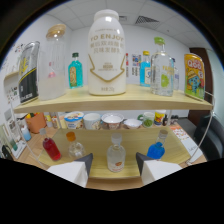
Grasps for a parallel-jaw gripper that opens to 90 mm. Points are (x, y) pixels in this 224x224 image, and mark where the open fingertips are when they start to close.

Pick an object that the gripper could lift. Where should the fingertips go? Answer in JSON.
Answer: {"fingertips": [[101, 146], [130, 151]]}

